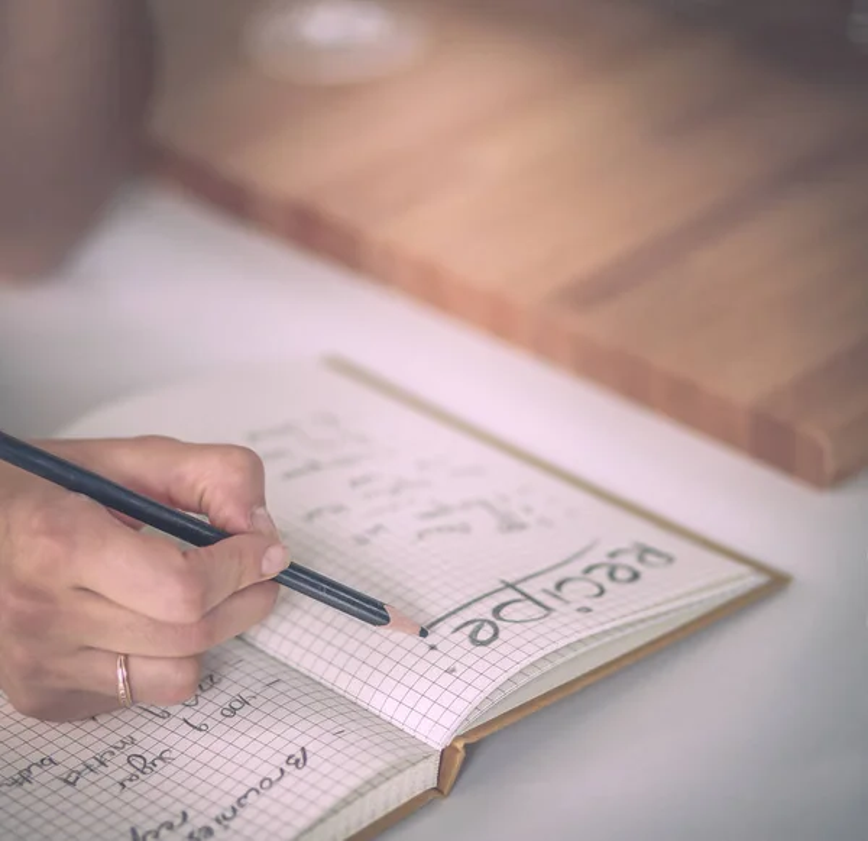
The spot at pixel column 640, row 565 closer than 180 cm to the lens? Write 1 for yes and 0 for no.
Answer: 1
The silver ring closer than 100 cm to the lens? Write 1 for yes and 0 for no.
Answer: 1
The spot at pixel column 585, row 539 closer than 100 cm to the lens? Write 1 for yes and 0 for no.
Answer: 1
